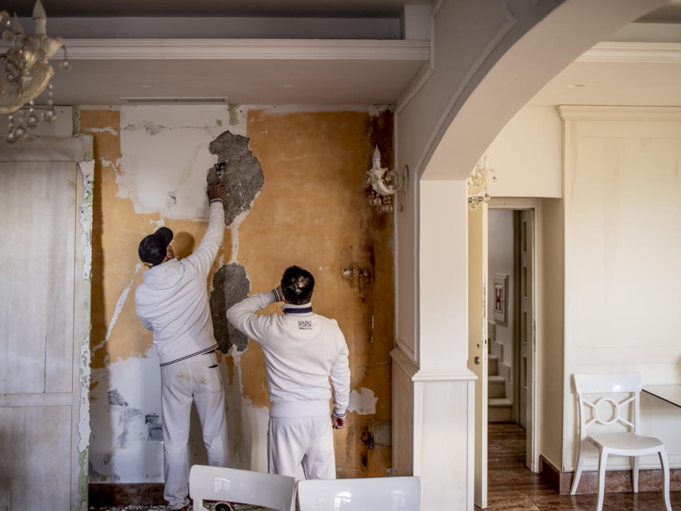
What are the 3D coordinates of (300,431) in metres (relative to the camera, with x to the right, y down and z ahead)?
(-0.22, 0.95, 3.22)

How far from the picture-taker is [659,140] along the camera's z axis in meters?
4.40

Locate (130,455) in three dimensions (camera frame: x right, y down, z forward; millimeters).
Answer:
(-1471, 1401, 4169)

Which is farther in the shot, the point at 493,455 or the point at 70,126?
the point at 493,455

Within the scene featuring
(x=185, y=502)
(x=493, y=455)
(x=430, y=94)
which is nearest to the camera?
(x=430, y=94)

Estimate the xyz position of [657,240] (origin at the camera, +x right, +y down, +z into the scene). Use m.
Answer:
(2.35, -0.11, 4.42)

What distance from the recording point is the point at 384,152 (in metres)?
4.27

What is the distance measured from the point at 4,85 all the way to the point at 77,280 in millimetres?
2514

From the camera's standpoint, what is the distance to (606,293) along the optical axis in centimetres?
440

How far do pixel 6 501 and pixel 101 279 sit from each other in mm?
1614

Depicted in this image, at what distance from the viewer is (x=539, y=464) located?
474 cm

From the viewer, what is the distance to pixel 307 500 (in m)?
2.25

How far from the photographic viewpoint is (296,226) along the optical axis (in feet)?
13.9

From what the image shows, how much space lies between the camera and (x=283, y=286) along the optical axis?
3.17 m

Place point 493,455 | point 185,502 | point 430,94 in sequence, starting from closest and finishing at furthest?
point 430,94 → point 185,502 → point 493,455

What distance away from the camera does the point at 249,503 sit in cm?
240

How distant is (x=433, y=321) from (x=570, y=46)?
1876 millimetres

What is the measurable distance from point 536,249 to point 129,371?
10.5 feet

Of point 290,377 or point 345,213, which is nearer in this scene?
point 290,377

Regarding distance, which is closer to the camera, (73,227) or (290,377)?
(290,377)

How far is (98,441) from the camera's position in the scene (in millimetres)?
4169

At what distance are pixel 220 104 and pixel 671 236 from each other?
3431 mm

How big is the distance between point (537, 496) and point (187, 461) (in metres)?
2.51
